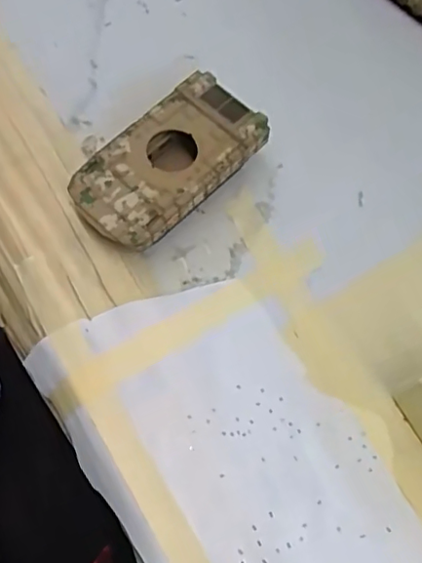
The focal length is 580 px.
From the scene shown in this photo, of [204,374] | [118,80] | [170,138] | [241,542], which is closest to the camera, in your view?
[241,542]

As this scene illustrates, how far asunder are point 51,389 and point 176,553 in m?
0.09

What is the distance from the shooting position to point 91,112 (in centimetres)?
32.6

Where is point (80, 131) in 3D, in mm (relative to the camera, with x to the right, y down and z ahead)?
(-71, -80, 319)

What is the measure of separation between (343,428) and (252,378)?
46mm

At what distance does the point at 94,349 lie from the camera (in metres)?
0.26

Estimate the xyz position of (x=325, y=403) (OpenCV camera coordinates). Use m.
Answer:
(0.052, 0.056, 0.262)

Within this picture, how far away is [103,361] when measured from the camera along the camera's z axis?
26.1 centimetres

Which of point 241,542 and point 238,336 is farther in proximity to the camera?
point 238,336

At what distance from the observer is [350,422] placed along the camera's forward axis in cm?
25.8

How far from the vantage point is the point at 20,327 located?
27.4 centimetres

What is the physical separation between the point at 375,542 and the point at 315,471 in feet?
0.12

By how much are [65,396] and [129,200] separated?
9.6 centimetres

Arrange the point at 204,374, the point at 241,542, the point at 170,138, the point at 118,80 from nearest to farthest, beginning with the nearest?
the point at 241,542 → the point at 204,374 → the point at 170,138 → the point at 118,80

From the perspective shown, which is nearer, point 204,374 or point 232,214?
point 204,374

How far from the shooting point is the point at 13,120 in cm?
31.5

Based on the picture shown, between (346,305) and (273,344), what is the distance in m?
0.04

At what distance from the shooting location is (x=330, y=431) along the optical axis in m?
0.26

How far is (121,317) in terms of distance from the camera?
0.891 feet

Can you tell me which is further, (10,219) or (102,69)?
(102,69)

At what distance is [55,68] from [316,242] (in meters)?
0.18

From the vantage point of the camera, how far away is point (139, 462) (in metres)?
0.25

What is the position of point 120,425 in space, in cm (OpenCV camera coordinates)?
(-4.0, 6.5, 25.2)
